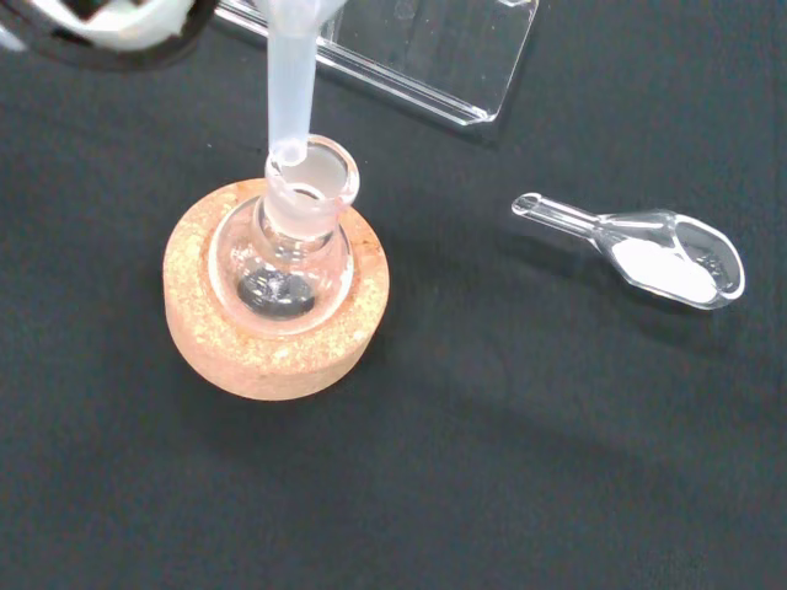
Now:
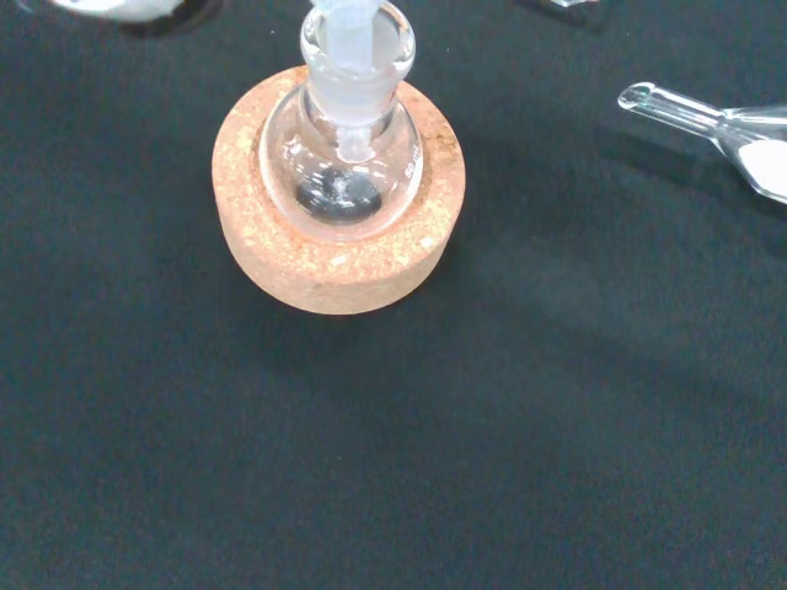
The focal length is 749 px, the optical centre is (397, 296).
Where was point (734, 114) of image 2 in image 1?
[607, 219]
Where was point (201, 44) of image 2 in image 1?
[143, 157]
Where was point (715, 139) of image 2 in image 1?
[592, 239]
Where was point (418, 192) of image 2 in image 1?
[349, 291]
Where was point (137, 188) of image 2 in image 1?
[85, 290]
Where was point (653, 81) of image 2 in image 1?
[540, 192]
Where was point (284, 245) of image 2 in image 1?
[232, 341]
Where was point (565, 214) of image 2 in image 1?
[472, 304]
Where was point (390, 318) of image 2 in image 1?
[324, 402]
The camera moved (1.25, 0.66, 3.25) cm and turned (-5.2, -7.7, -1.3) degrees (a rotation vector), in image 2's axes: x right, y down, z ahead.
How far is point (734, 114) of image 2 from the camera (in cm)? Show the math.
In image 1: (607, 219)
Lens distortion: small
With the camera's turn undone = (607, 219) rotated by (5.2, 7.7, 1.3) degrees = (727, 150)
Shift in y = 150 - 114 = 36 px
Pixels from centre = 150 - 296 = -146 px
Depth = (focal length × move down - pixels from centre × move ahead) / shift = (749 × 0.66 - (-146) × 3.25) / 36 = (494.34 - (-474.5)) / 36 = 968.84 / 36 = 26.9 cm
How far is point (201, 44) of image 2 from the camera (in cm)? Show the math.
In image 1: (143, 157)
Lens distortion: small
With the camera's turn undone = (143, 157) rotated by (5.2, 7.7, 1.3) degrees = (251, 87)
Shift in x = 251 - 201 = 50 px
Pixels from centre = 251 - 397 = -146 px
Depth = (focal length × move right - pixels from centre × move ahead) / shift = (749 × 1.25 - (-146) × 3.25) / 50 = (936.25 - (-474.5)) / 50 = 1410.75 / 50 = 28.2 cm
